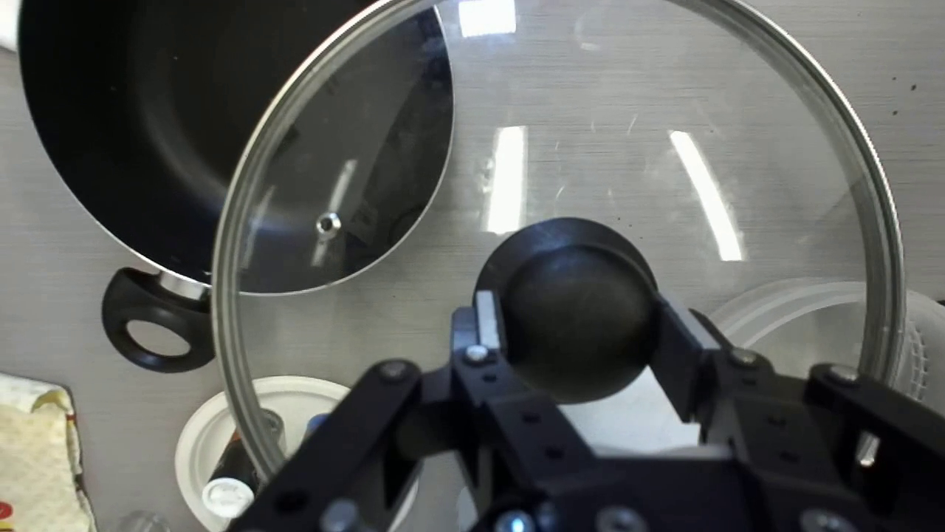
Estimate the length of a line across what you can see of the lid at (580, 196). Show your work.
Real size ~ 24.2 cm
Opposite edges: (215, 255), (872, 150)
Size in pixels = sqrt((872 - 215)**2 + (255 - 150)**2) = 665 px
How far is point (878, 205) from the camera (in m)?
0.20
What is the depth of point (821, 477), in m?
0.08
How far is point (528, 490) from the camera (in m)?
0.08
